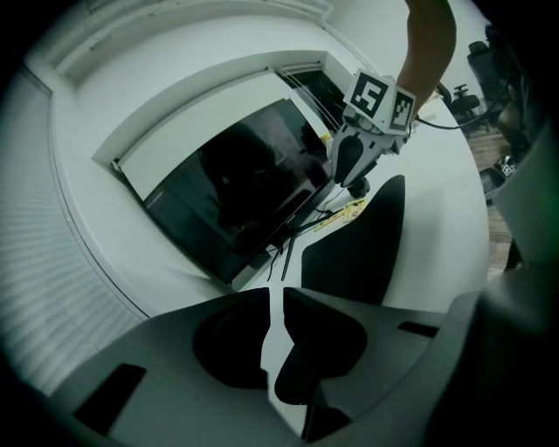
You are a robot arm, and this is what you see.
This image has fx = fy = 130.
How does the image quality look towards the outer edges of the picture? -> The edges are dark and strongly distorted, as if seen through a fisheye lens.
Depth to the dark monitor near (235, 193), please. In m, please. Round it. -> 0.38 m
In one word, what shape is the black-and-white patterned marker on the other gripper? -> Square
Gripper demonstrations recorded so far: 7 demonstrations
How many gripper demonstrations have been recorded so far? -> So far, 7 demonstrations have been recorded.
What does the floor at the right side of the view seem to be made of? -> Wood or wood-look planks
